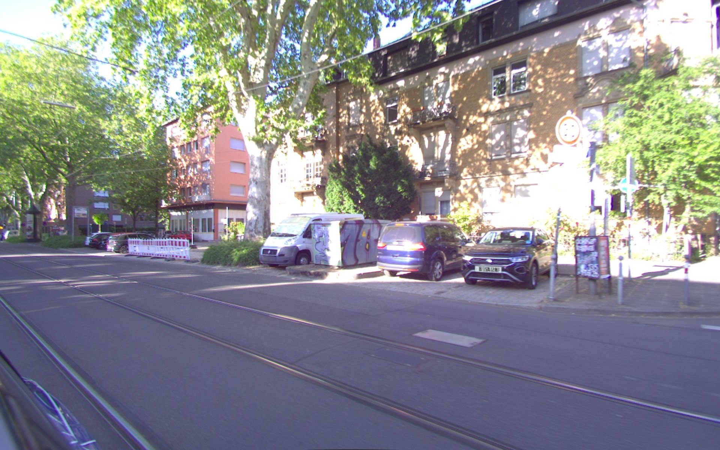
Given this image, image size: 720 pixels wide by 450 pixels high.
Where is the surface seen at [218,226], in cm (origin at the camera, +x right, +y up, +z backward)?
(-1618, -31, -4448)

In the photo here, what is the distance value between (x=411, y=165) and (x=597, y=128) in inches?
427

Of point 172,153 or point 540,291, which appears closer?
point 540,291

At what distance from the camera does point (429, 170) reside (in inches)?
974

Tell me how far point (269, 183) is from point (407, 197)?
29.5 feet

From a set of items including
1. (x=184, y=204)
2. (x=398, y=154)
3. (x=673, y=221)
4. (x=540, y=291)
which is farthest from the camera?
(x=184, y=204)

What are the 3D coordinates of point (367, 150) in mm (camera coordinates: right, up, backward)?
(894, 4733, -25001)

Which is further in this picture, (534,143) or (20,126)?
(20,126)

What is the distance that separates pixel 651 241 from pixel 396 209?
12515 millimetres

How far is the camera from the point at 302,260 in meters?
14.6

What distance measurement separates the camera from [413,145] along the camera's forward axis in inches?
1011

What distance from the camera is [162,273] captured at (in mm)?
14189

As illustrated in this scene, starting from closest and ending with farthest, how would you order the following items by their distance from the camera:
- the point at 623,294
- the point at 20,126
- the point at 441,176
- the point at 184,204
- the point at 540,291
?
the point at 623,294 → the point at 540,291 → the point at 441,176 → the point at 20,126 → the point at 184,204

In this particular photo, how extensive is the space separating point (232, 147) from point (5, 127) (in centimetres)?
2060

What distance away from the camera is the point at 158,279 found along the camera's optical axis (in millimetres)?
12341

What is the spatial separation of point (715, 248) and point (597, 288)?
12.4 metres

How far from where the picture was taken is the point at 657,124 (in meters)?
13.8

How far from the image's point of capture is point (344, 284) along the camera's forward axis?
10971 millimetres

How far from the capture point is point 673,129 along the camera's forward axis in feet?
44.3

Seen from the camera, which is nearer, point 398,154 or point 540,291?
point 540,291

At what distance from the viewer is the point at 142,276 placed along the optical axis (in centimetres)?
1331

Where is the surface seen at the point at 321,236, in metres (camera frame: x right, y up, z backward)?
(-1.11, -0.43, -12.76)

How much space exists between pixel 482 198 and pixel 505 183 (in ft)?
5.13
